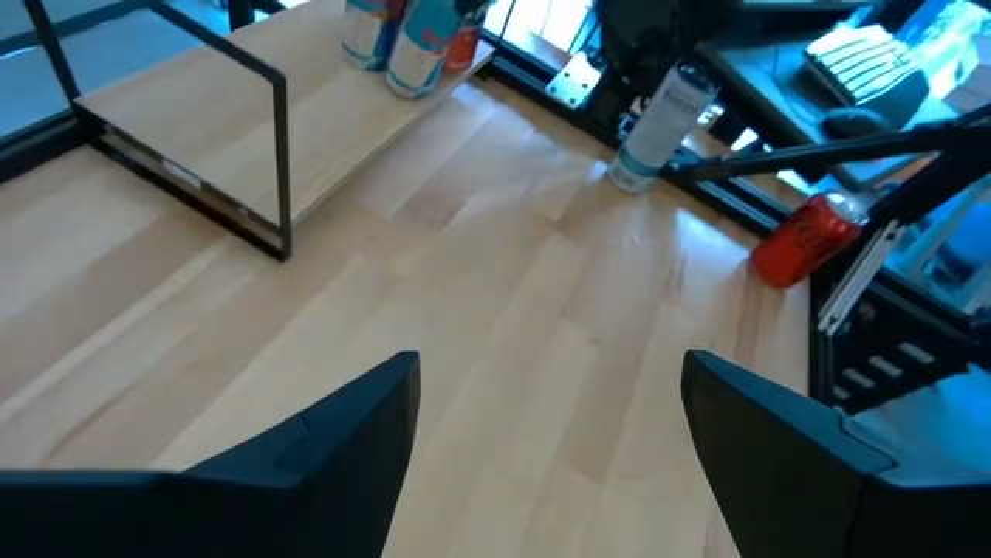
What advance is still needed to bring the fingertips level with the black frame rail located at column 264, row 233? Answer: Looks like 299 mm.
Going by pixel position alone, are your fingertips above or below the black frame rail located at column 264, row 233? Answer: The fingertips appear below the black frame rail located at column 264, row 233 in the photo.
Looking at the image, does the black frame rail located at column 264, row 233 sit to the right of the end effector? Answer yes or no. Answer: No.
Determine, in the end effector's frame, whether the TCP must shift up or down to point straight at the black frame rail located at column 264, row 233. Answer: Move down.
